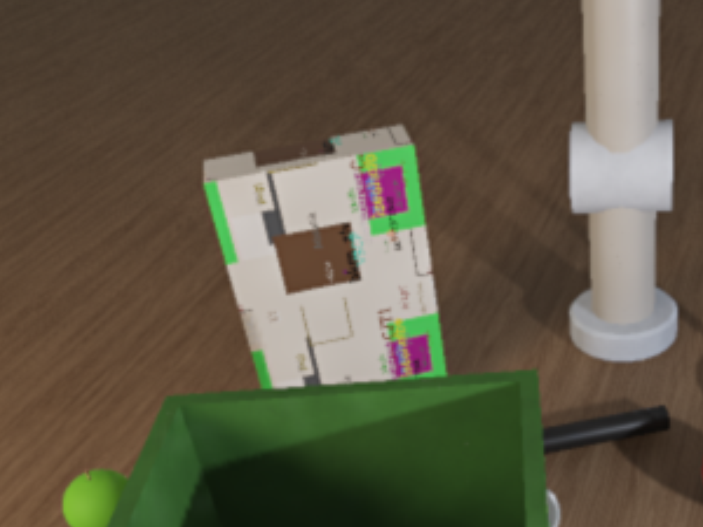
Between the box at (329,258) and pixel (312,481), the distance is twenty-five centimetres.
Seen from the camera, the box at (329,258) lies at a depth of eighty-nine centimetres.
From the viewpoint of this photo, pixel (579,197) is ninety-three centimetres away.
The distance of pixel (408,357) from pixel (127,404) is about thirty-three centimetres.
From where the picture was taken, pixel (127,404) is about one hundred nine centimetres away.
The image puts pixel (172,408) at a depth of sixty-eight centimetres.
Pixel (312,481) appears at a camera distance of seventy centimetres.
The camera is separated from pixel (408,357) by ninety-five centimetres.
